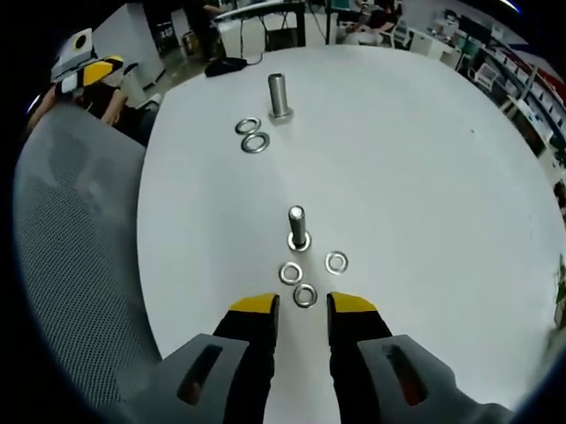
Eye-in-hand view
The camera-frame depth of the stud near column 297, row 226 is 11.4 cm.
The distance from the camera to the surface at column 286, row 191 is 18.1 cm.
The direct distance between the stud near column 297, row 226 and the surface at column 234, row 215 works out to 8.4 cm.
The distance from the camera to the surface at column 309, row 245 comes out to 15.6 cm.
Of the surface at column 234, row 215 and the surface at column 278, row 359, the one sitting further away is the surface at column 234, row 215.
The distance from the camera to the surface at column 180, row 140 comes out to 23.4 cm.
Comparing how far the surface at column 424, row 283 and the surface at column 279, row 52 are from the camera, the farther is the surface at column 279, row 52.
